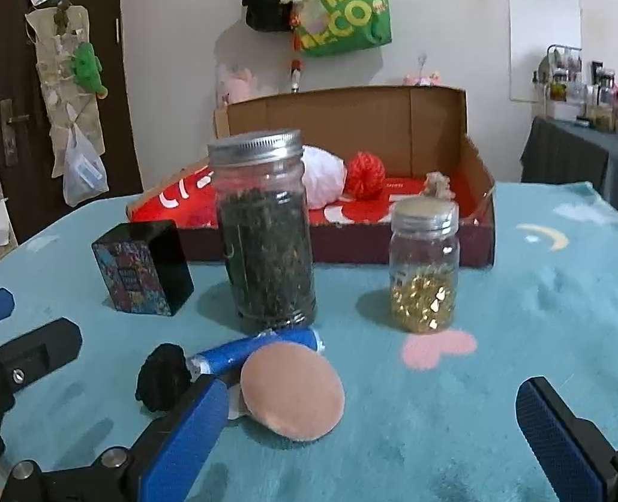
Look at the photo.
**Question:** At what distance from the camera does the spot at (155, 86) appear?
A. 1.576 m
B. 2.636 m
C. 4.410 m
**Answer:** A

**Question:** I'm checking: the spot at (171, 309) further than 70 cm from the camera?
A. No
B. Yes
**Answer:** A

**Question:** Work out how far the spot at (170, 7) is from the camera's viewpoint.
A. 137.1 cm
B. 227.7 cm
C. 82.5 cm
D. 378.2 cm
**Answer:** A

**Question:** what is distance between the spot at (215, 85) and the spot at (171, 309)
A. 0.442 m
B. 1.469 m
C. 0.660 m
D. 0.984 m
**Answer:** B

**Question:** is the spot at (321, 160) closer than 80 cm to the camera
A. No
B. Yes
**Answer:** B

